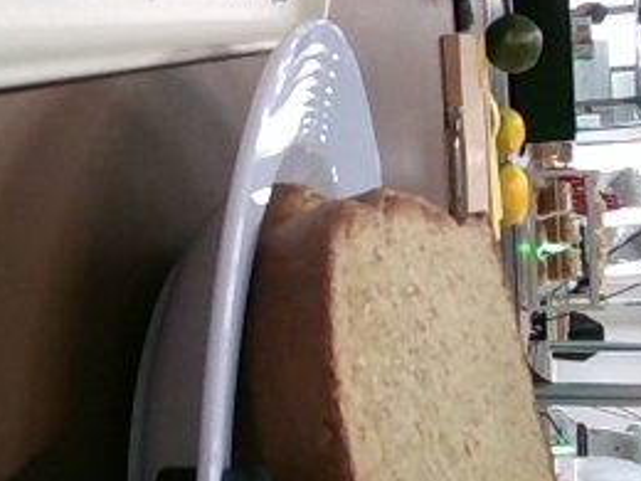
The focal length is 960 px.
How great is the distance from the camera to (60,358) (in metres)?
0.182

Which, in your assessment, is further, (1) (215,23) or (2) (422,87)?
(2) (422,87)

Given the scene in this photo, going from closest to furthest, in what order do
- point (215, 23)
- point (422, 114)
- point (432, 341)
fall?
point (432, 341) < point (215, 23) < point (422, 114)

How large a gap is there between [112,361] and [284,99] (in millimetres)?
70

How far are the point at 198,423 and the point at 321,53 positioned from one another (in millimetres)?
109

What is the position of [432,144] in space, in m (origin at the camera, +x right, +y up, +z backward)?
(0.086, 0.075, -0.745)

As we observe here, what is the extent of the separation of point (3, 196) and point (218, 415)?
54 mm

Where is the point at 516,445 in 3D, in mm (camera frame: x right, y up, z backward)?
(49, -51, -245)

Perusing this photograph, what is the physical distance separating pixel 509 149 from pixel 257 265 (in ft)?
3.522

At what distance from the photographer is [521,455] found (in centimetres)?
24.7

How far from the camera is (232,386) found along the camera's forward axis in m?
0.161

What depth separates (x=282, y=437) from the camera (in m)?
0.163

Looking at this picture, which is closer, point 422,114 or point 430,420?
point 430,420

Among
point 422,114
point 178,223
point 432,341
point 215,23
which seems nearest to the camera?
point 432,341

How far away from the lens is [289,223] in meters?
0.187

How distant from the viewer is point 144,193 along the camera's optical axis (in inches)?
8.68

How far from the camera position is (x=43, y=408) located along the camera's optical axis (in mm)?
175

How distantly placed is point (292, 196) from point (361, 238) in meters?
0.020

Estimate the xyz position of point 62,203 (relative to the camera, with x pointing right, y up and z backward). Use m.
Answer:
(-0.050, 0.007, -0.184)

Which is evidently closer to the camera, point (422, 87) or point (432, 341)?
point (432, 341)

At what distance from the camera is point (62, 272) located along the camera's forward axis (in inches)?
7.23

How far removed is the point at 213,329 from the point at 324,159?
0.116 meters

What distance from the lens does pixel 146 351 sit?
19.5cm
